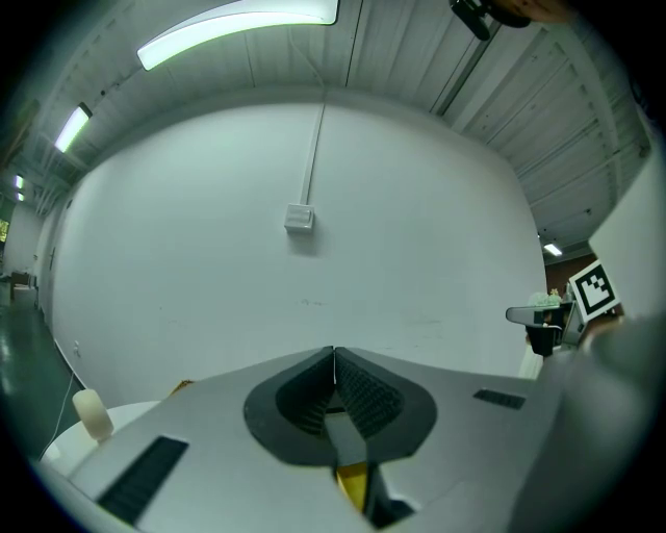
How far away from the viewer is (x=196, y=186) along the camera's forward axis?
1.697 feet

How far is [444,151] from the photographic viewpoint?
0.712 metres

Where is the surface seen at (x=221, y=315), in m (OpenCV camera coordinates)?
(-0.363, 0.158, 0.440)

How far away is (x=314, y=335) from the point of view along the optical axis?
0.461 meters

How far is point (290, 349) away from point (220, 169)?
2.586ft

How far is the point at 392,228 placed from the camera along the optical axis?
1.836 ft

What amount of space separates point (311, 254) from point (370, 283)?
8.58 inches

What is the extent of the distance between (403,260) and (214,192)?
2.591ft

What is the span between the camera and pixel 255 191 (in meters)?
0.533

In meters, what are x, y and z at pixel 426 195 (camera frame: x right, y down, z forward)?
(0.425, -0.330, 0.614)

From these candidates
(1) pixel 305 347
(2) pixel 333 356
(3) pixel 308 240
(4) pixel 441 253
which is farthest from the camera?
(4) pixel 441 253

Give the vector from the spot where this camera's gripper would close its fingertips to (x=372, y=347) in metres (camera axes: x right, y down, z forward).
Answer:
(0.121, 0.205, 0.361)

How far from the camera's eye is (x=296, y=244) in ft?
1.671

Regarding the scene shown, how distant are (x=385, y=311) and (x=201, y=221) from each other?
0.757 meters

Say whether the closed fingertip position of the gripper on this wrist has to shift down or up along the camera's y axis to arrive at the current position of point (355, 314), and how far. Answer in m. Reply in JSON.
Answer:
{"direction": "down", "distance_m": 0.097}

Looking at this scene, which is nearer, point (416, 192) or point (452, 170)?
point (416, 192)

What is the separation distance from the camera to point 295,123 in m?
0.629

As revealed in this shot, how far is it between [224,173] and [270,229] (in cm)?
37.6

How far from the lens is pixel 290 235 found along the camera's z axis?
513mm

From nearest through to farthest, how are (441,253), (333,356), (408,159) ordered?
(333,356), (441,253), (408,159)

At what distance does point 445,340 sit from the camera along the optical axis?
0.500 m

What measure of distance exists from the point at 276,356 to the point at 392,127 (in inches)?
48.66

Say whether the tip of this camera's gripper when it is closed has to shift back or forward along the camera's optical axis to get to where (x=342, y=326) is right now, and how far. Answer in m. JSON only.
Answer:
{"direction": "forward", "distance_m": 0.365}

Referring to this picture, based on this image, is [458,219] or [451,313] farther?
[458,219]

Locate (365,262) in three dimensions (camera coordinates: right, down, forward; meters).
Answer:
(0.113, -0.017, 0.522)

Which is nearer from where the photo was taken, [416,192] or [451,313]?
[451,313]

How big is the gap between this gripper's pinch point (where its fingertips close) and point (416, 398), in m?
0.067
